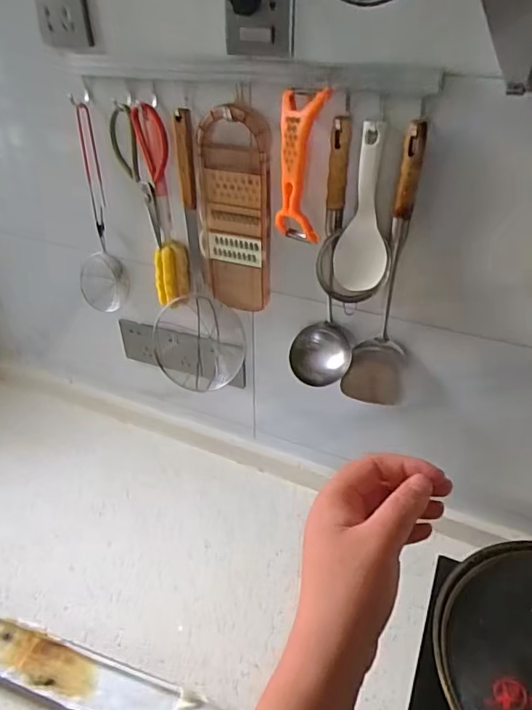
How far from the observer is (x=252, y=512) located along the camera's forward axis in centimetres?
90.2

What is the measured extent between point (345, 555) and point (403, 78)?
49.1 centimetres

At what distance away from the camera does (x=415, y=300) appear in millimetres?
695

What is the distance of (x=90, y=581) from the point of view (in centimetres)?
80.4

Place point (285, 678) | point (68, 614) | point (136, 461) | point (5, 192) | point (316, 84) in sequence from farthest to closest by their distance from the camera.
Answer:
point (5, 192) > point (136, 461) > point (68, 614) > point (316, 84) > point (285, 678)

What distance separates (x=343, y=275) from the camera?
669 mm

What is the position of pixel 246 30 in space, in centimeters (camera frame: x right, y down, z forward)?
(-2.2, -37.1, 58.2)

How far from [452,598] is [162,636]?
1.349 feet

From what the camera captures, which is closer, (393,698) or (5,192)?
(393,698)

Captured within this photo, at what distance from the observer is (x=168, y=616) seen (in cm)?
76.4

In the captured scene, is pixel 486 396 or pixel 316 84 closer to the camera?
pixel 316 84

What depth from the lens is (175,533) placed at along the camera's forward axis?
2.860 feet

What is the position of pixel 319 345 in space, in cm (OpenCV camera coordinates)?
(8.0, -1.4, 76.2)

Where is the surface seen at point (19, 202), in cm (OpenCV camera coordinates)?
(-74.6, -46.4, 154.5)

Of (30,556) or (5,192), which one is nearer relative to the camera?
(30,556)

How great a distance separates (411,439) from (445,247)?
34.4 cm

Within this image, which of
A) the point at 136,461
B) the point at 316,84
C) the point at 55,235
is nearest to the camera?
the point at 316,84

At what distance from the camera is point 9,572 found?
0.811m

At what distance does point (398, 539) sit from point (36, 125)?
1739 mm

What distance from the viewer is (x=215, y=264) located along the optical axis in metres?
0.770

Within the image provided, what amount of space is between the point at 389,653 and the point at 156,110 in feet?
2.652

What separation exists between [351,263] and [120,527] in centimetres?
59.2

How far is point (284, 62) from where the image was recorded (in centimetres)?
59.4
